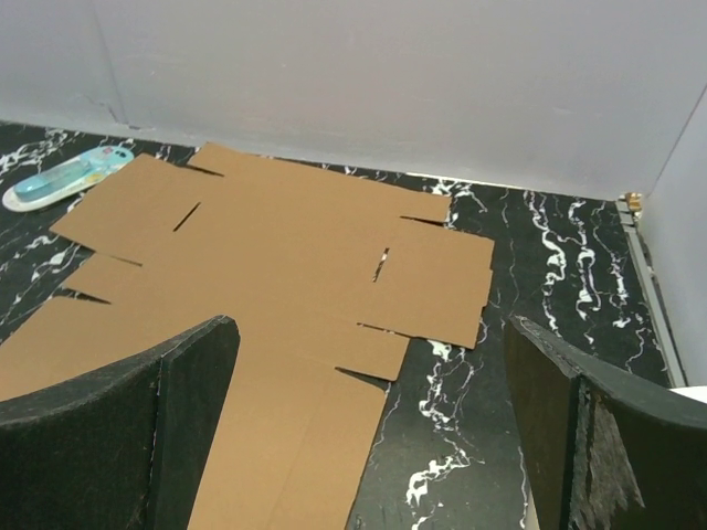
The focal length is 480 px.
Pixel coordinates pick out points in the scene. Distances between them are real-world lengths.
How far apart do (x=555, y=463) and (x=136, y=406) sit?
3.45 inches

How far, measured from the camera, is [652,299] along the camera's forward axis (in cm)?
52.9

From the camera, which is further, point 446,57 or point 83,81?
point 83,81

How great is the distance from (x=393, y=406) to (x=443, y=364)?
0.069 metres

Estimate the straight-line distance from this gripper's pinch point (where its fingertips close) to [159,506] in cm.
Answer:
7.2

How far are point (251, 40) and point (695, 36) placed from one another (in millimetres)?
542

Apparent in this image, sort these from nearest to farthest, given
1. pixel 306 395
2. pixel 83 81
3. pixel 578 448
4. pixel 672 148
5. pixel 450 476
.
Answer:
pixel 578 448, pixel 450 476, pixel 306 395, pixel 672 148, pixel 83 81

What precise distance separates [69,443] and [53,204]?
663mm

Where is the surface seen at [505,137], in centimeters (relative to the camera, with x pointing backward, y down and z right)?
(-65.2, -17.7, 21.2)

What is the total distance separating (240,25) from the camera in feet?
2.060

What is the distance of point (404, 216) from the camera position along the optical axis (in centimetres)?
62.7

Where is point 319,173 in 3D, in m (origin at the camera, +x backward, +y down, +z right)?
(-0.688, -0.129, -0.046)

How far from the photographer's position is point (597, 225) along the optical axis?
62.1 centimetres

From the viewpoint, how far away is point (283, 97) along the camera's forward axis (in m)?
0.682

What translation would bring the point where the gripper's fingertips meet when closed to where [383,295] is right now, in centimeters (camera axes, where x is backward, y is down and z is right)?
(-38.4, 1.5, 3.1)

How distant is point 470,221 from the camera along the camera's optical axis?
0.623m

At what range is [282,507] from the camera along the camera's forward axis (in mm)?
378

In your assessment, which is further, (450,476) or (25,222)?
(25,222)

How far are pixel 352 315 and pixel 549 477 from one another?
410 millimetres

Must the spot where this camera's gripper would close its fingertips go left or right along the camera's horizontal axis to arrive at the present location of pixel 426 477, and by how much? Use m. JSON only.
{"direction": "right", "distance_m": 0.057}

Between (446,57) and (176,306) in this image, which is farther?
(446,57)

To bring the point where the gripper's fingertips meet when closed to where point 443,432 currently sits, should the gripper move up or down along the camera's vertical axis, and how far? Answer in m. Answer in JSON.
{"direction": "down", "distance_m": 0.130}

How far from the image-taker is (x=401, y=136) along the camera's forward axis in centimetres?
68.4

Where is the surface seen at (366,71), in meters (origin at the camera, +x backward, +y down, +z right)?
(-0.633, -0.255, 0.018)

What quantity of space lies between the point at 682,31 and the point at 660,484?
2.117 feet

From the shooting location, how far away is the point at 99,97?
29.37 inches

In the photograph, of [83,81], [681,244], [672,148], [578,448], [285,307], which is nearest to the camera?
[578,448]
